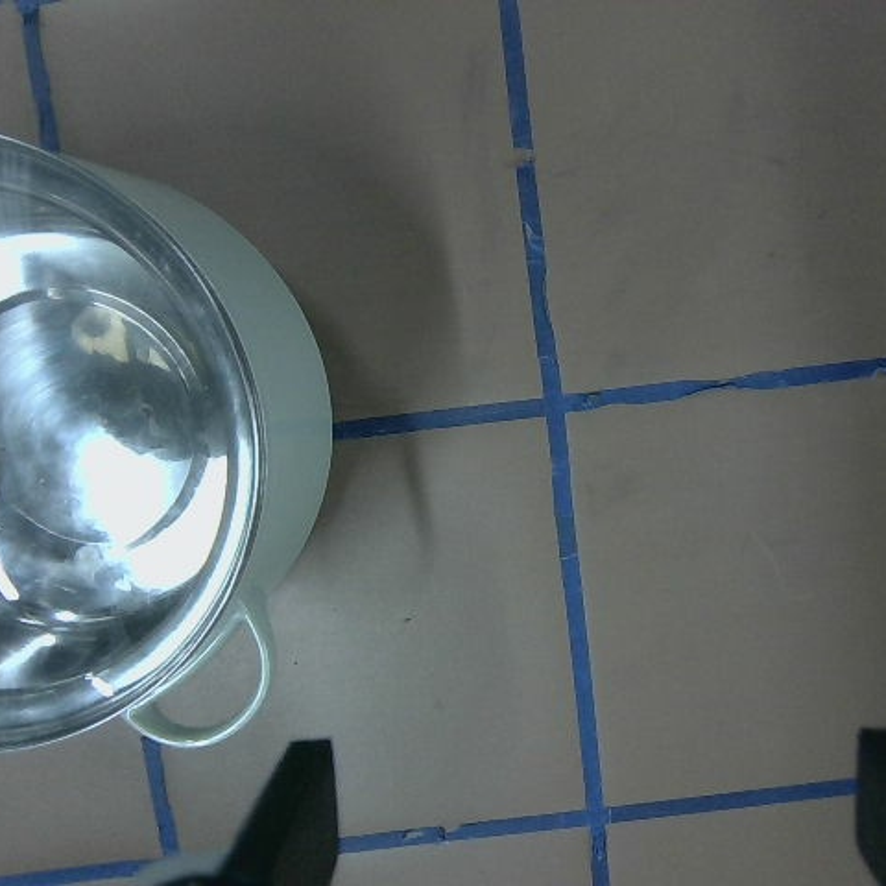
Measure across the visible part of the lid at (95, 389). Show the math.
Physical size ≈ 21.6 cm
Endpoints: (95, 178), (95, 722)
Size in pixels = 722 − 178 = 544 px
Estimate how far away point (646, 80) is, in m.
0.438
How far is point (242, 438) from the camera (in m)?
0.339
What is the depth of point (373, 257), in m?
0.447
